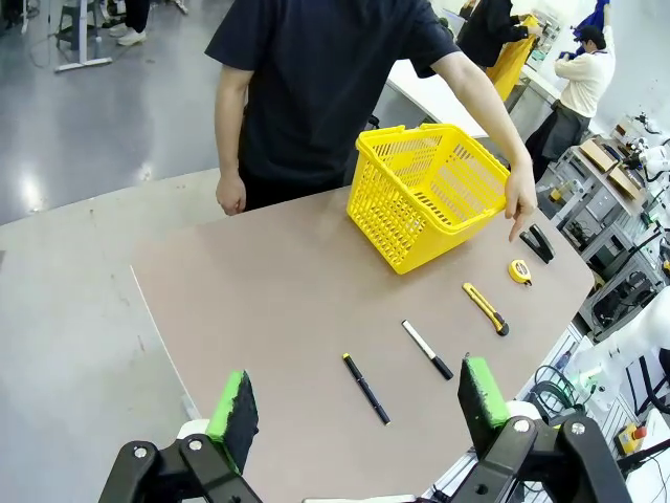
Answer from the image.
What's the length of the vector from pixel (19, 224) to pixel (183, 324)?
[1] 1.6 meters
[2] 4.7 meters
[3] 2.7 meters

[1] 1.6 meters

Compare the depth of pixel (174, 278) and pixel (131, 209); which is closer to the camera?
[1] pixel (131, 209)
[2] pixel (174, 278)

[2] pixel (174, 278)

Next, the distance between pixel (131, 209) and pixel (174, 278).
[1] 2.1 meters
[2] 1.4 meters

[2] 1.4 meters

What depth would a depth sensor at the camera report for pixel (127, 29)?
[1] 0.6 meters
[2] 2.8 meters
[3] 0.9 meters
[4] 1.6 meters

[2] 2.8 meters

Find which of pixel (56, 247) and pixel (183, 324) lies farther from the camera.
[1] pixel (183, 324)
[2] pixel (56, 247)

[2] pixel (56, 247)

